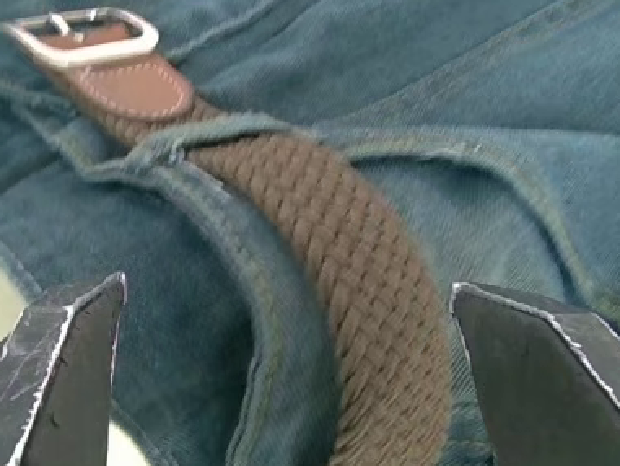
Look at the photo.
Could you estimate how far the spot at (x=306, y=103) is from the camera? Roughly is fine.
21 centimetres

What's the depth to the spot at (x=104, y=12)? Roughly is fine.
20 centimetres

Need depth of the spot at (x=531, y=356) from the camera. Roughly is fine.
8 centimetres

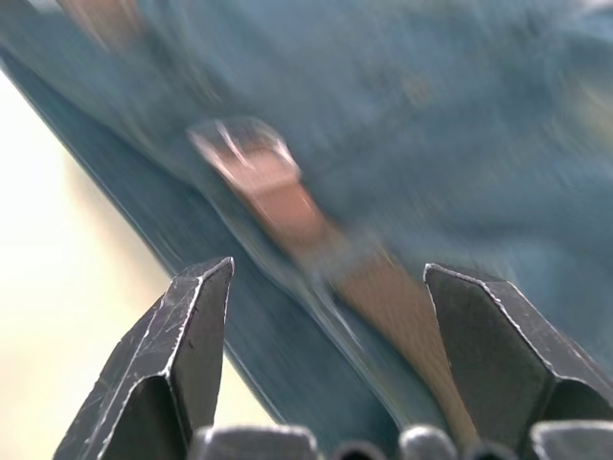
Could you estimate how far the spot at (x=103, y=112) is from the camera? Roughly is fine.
20 centimetres

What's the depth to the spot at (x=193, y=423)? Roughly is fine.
7 centimetres

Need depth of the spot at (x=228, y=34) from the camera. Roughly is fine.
26 centimetres

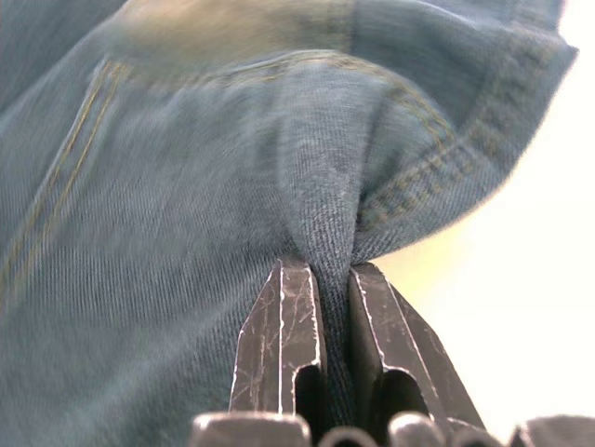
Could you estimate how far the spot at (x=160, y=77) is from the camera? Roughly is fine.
15 centimetres

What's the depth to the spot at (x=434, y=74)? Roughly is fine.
12 centimetres

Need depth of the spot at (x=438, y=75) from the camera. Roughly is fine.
12 centimetres

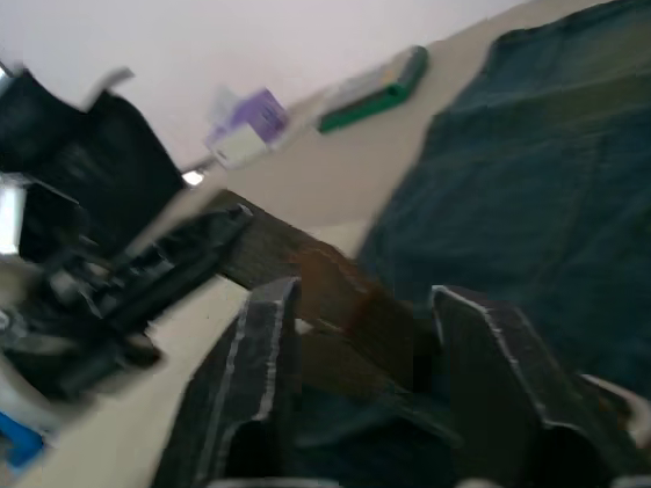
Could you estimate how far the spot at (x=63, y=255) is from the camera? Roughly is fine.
20 centimetres

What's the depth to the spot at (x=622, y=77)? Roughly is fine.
29 centimetres

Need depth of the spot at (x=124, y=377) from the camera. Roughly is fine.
20 centimetres

